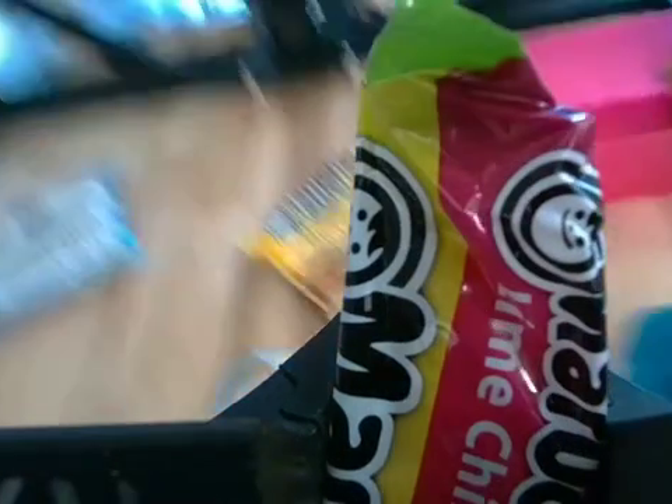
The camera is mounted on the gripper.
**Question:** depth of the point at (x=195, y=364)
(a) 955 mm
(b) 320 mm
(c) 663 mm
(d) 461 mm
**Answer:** (b) 320 mm

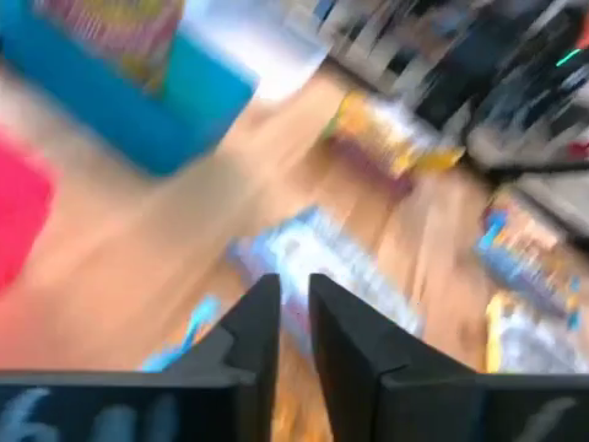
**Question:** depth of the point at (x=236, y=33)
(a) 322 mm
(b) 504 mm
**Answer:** (b) 504 mm

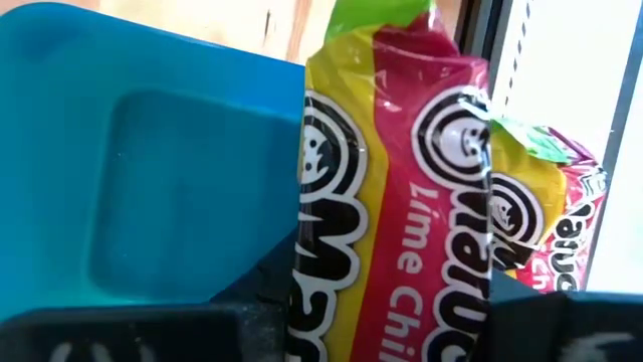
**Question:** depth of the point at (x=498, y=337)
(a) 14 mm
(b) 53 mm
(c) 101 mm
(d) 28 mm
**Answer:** (b) 53 mm

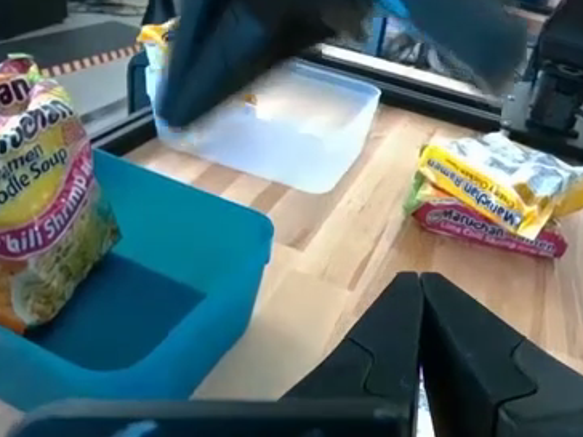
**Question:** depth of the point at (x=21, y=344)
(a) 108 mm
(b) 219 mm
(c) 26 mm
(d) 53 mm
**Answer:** (b) 219 mm

